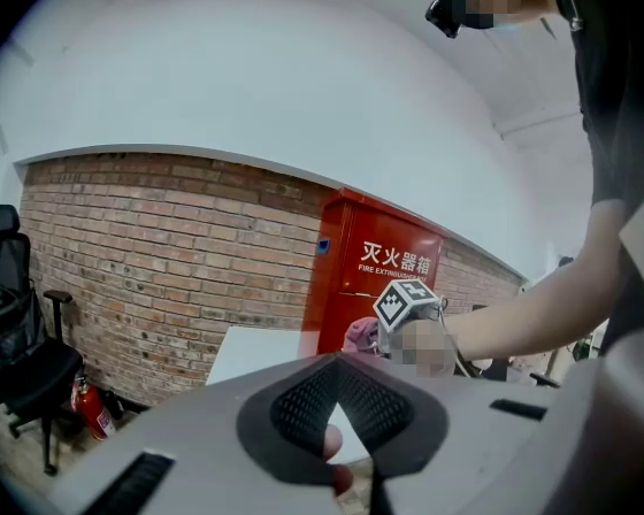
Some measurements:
**Measure how far the spot at (350,296) and the spot at (247,238) are from each other. (Unit: metres)**
0.534

**At what distance from the camera does the spot at (421,231) appear (metres)?**
0.423

**Can you see whether the spot at (200,262) or the spot at (350,296) is farther from the camera?**
spot at (200,262)

**Quick one: depth of the spot at (245,204) (metres)?**
0.705

**Please tell me the depth of the spot at (358,144) as seen from the camera. (Unit: metres)**
0.679

**At what distance from the camera does the spot at (247,238) appear (metres)?**
0.717

